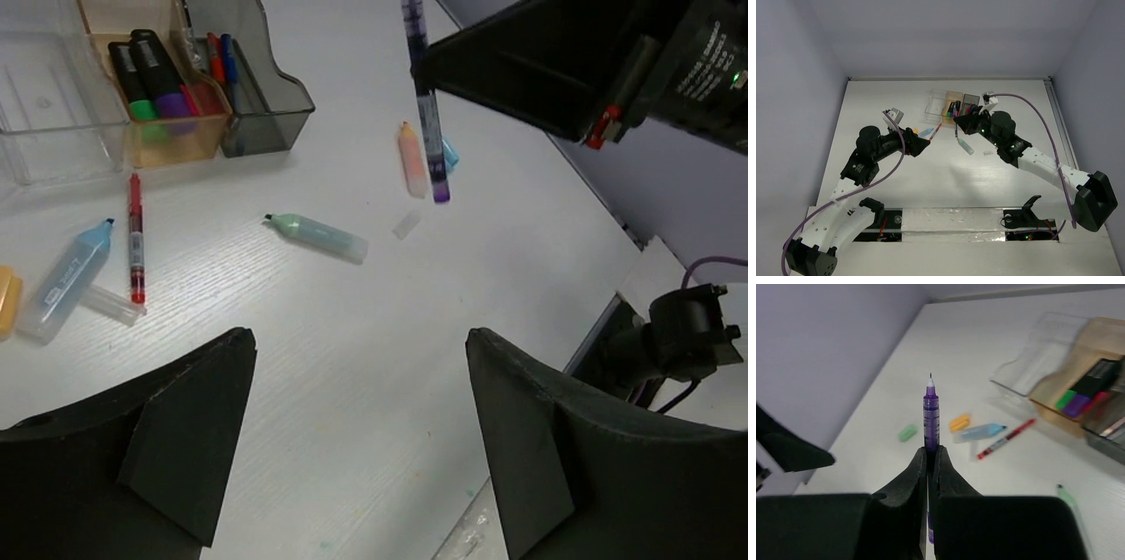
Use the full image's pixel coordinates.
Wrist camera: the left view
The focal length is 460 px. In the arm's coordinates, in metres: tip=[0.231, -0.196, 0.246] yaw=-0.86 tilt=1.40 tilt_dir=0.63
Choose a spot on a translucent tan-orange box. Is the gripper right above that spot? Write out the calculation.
Translucent tan-orange box: pixel (177, 140)
Spot straight below the gripper: (232, 445)
Error right in the image ≈ -0.087 m
Error up in the image ≈ 0.230 m
Image right, in the arm's axes = (cos(yaw), sin(yaw)) = (cos(-0.86), sin(-0.86)) = (0.652, -0.758)
Image up, in the arm's axes = (-sin(yaw), cos(yaw)) = (0.758, 0.652)
Move = error right * image right + error up * image up = -0.087 * (0.652, -0.758) + 0.230 * (0.758, 0.652) = (0.118, 0.216) m
Goal = tip + move = (0.231, -0.196) + (0.118, 0.216) = (0.349, 0.020) m
Length of the move = sqrt(0.118^2 + 0.216^2) = 0.246 m
Lined up (within 0.02 m)? 0.246 >= 0.02, so no
